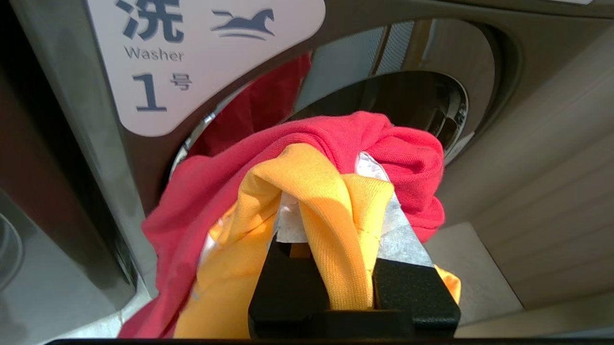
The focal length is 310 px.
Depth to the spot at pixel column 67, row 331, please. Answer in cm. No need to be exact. It's roughly 73 centimeters from the lens.
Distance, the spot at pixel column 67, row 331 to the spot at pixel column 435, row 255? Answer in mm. My estimate is 1173 millimeters.
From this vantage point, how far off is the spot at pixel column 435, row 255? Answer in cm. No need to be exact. 120 centimeters, roughly.
